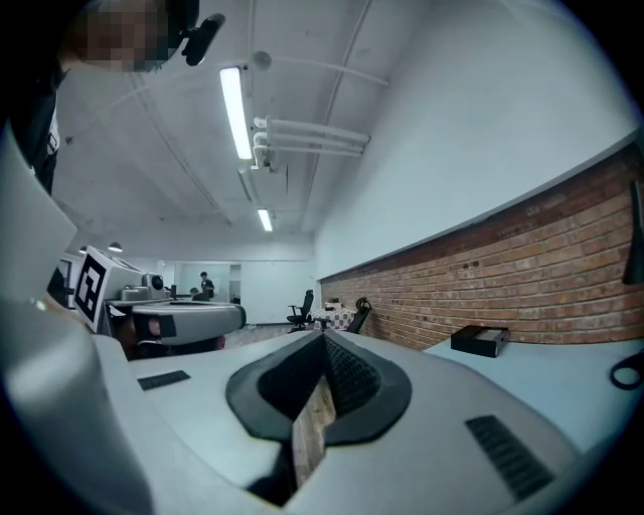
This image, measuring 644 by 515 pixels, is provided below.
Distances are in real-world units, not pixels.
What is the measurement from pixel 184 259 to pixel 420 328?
252.81 inches

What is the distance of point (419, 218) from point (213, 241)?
5.655m

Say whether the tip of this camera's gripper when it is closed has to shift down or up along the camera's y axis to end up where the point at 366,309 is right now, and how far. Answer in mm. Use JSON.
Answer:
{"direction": "down", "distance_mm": 526}

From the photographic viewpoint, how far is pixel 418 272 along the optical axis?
1.131 meters

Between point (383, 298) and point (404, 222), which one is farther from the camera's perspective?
point (383, 298)

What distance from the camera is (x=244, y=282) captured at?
4.498 meters

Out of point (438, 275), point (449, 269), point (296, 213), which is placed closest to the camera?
point (449, 269)

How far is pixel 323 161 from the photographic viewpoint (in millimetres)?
2254

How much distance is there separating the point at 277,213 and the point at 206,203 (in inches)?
78.78

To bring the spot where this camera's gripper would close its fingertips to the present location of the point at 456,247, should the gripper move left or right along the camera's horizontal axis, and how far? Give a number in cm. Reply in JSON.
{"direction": "right", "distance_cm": 85.9}

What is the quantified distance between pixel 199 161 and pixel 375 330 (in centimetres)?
398.0

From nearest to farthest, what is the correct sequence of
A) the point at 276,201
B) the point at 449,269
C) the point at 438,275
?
the point at 449,269, the point at 438,275, the point at 276,201

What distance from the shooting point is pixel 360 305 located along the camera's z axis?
1.695 meters

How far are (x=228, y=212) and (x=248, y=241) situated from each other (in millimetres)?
1161

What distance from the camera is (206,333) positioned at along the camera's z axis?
105mm

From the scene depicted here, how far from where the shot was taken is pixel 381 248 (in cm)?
143.1

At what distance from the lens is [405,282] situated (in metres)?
1.279

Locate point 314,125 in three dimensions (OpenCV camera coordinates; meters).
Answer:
(-0.106, -1.415, 1.336)

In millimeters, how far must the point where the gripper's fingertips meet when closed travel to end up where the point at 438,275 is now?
1174

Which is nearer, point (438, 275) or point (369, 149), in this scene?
point (438, 275)

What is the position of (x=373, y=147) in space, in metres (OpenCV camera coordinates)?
(0.556, -1.220, 1.442)

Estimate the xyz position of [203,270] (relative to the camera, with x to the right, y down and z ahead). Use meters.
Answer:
(-4.284, 0.507, 4.542)

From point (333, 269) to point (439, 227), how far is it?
91.41 inches

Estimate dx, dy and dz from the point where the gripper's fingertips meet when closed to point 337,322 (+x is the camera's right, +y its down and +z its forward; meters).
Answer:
(0.205, 0.940, 2.034)

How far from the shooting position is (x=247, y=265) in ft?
15.175

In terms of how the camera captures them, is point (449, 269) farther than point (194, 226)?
No

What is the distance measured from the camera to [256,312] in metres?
4.392
